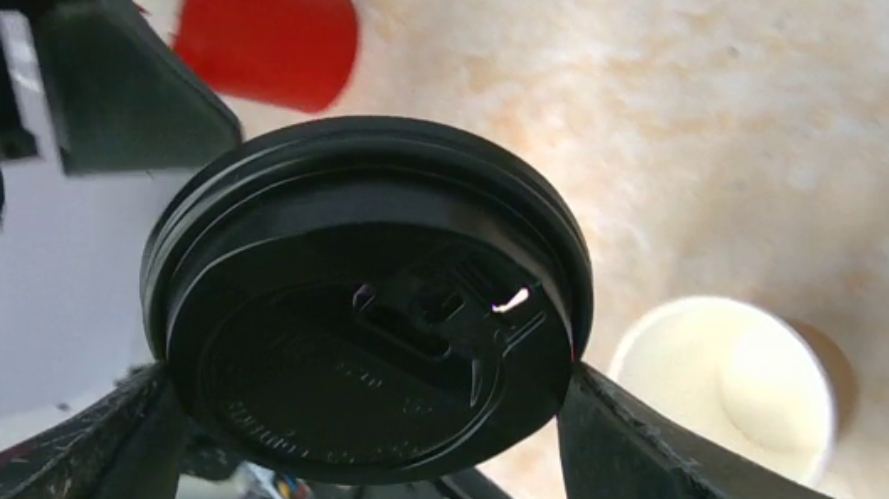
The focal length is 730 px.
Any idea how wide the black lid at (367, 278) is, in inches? 3.2 in
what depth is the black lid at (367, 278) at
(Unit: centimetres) 12.1 cm
